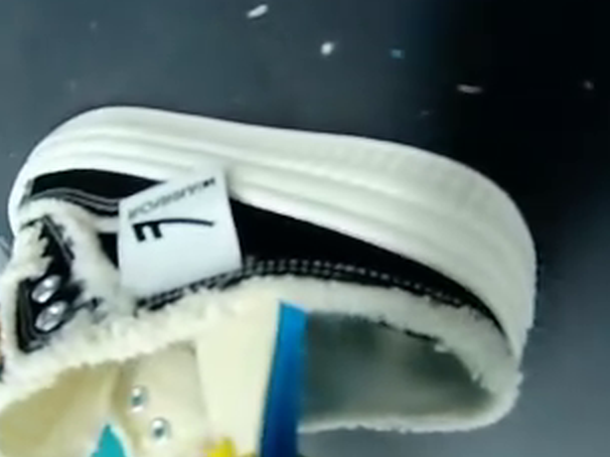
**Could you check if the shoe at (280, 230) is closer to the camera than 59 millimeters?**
nope

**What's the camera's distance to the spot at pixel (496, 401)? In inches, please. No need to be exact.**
4 inches

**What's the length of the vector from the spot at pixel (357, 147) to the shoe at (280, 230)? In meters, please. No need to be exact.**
0.03 meters

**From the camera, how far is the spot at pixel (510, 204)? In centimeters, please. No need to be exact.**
11 centimeters

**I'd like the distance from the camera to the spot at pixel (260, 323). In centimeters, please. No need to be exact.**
10 centimeters

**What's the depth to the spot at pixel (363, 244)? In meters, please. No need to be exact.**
0.10 meters

